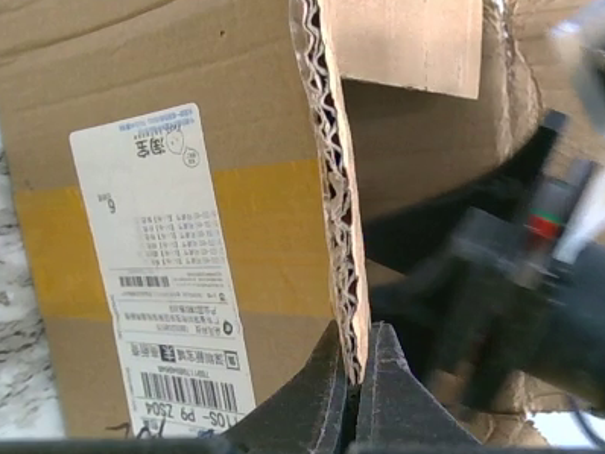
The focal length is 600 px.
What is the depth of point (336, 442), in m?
0.079
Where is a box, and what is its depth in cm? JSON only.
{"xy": [174, 40], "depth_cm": 17.0}
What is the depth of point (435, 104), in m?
0.306
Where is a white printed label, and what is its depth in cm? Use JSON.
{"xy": [143, 166], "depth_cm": 19.4}
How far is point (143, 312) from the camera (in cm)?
21.2
